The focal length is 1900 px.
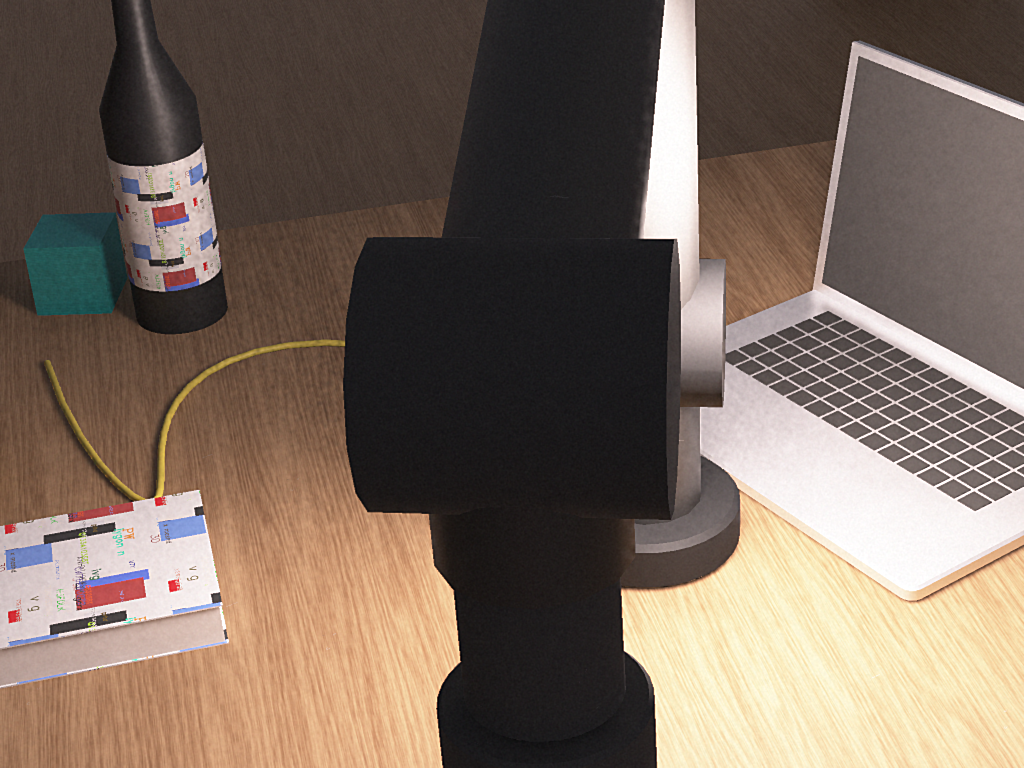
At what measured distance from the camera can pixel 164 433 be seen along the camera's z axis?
1.42m

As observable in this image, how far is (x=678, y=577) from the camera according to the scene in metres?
1.22

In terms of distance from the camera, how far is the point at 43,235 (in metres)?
1.58

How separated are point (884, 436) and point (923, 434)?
0.03 m

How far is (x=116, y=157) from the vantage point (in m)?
1.48

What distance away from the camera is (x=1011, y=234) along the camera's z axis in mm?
1354

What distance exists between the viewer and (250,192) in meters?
3.49

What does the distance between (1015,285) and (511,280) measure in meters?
0.84

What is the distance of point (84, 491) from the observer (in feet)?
4.47

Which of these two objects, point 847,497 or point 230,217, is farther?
point 230,217

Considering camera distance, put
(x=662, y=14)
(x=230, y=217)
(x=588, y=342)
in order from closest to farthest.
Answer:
(x=588, y=342) < (x=662, y=14) < (x=230, y=217)

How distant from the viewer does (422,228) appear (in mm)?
1697

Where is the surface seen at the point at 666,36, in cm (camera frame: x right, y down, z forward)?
(8.2, -18.5, 101.3)

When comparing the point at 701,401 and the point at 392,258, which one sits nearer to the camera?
the point at 392,258

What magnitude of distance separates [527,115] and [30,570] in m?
0.68

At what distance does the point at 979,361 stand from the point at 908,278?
0.09 meters

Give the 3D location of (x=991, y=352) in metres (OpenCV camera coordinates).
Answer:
(0.350, -0.023, 1.390)
